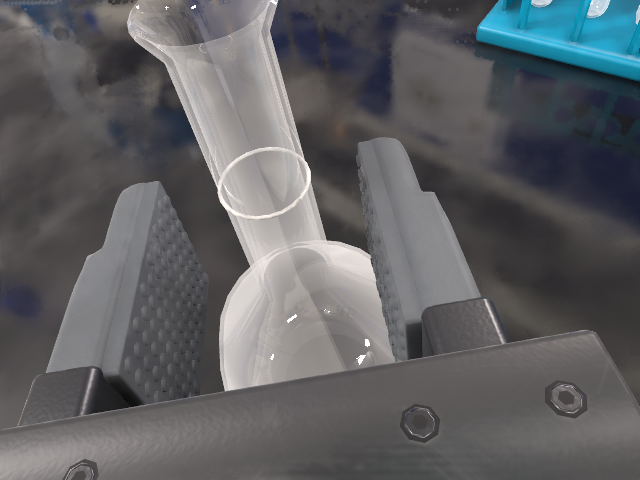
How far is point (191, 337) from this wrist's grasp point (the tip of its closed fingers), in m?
0.037

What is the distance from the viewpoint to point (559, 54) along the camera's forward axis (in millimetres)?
299

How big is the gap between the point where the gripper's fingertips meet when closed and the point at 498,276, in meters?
0.136

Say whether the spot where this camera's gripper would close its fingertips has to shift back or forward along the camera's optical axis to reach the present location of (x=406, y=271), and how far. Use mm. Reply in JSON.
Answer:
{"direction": "back", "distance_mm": 44}

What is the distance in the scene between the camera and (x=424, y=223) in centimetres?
9.3

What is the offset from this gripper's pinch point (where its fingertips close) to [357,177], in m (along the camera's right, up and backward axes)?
(0.032, 0.029, -0.143)

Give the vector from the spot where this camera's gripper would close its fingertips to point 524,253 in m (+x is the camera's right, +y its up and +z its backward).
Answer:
(0.107, -0.012, -0.101)

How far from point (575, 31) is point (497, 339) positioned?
0.284m

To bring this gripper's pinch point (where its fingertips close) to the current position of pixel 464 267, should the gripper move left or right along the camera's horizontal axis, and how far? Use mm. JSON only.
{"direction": "right", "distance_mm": 37}

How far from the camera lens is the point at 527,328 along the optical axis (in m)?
0.211

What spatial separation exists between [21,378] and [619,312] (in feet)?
0.880

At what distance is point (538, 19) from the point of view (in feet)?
1.024

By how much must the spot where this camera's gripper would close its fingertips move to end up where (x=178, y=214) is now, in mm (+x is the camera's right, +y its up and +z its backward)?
(-67, 8, -145)

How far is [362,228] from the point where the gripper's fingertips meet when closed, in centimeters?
12.7

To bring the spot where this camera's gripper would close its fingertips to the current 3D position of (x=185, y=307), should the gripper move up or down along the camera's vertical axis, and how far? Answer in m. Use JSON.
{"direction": "down", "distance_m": 0.022}

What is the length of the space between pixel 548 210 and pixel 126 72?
0.985 feet

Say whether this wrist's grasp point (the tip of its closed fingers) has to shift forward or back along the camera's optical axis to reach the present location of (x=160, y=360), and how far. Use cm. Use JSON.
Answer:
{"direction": "back", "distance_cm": 3.2}

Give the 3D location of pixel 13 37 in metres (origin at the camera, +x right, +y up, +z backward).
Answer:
(-0.256, 0.169, -0.416)

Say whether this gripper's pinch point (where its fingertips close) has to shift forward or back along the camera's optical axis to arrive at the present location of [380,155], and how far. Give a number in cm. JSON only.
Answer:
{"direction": "back", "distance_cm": 2.1}

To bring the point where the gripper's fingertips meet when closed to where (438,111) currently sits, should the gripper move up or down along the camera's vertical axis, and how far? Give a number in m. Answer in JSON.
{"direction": "up", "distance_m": 0.070}
